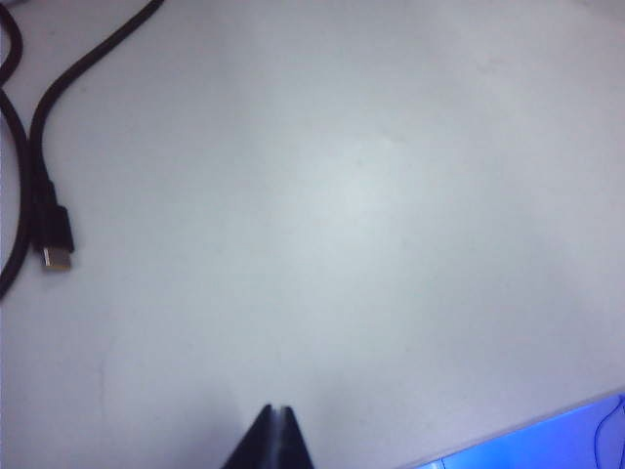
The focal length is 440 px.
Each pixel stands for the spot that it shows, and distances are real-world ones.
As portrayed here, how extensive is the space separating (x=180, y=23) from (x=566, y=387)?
214 mm

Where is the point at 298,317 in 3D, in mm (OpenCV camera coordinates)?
(-7, 26, 144)

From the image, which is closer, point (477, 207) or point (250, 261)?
point (250, 261)

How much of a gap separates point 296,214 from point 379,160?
4.3cm

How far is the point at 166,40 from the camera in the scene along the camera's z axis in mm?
200

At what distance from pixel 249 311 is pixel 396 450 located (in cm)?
6.0

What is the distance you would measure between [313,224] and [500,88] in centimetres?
11.6

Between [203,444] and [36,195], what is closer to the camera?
[203,444]

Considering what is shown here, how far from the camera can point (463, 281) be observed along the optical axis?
0.156 metres

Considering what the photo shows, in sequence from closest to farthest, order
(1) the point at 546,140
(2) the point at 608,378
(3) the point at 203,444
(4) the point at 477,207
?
(3) the point at 203,444
(2) the point at 608,378
(4) the point at 477,207
(1) the point at 546,140

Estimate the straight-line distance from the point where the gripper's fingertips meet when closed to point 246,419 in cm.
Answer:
3.8

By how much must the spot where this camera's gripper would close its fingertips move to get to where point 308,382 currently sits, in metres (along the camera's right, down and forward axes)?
(0.005, 0.007, 0.039)

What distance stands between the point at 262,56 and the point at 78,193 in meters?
0.099

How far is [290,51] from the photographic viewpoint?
0.204m

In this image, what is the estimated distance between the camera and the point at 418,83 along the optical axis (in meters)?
0.203

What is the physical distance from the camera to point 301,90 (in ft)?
0.634

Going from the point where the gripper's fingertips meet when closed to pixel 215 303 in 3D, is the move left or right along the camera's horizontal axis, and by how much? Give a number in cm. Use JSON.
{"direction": "left", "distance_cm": 2.5}

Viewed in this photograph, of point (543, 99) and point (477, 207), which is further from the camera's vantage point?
point (543, 99)

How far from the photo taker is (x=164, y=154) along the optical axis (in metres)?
0.169

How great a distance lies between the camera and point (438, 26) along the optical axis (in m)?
0.224

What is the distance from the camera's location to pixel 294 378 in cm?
13.4

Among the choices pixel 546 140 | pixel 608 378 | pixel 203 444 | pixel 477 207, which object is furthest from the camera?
pixel 546 140

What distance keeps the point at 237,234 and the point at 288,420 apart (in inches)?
3.19

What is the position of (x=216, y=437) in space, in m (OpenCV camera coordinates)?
(-0.029, 0.057, 0.125)

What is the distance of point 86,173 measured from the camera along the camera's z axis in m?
0.162

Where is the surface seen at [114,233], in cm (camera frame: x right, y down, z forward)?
(-7.0, -0.1, 15.2)

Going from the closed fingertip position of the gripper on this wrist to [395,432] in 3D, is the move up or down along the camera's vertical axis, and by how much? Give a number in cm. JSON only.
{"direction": "down", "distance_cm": 1.9}
